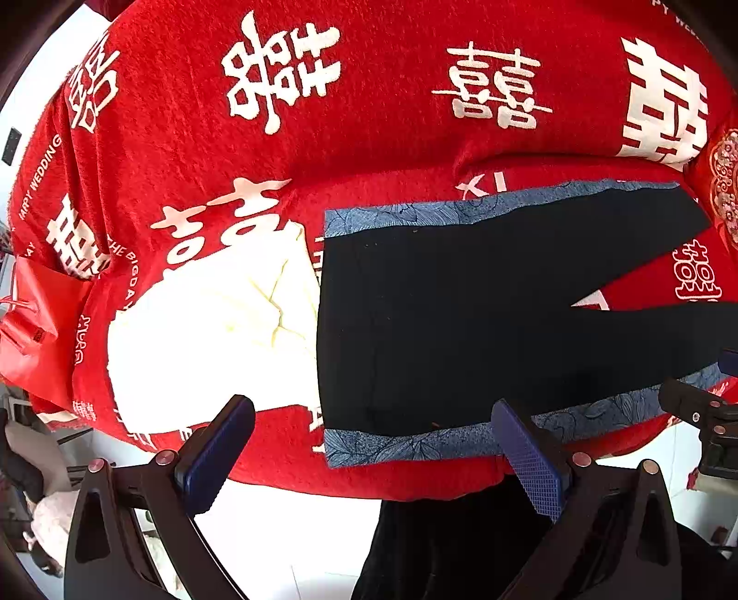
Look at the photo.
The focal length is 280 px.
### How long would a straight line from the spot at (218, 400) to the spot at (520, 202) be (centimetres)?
Just about 55.4 centimeters.

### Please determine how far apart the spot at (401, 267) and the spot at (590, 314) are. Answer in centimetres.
It comes to 27.3 centimeters.

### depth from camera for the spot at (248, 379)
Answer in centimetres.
Somewhere near 38.0 centimeters.

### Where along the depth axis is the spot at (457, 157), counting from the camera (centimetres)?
Approximately 42.7 centimeters.

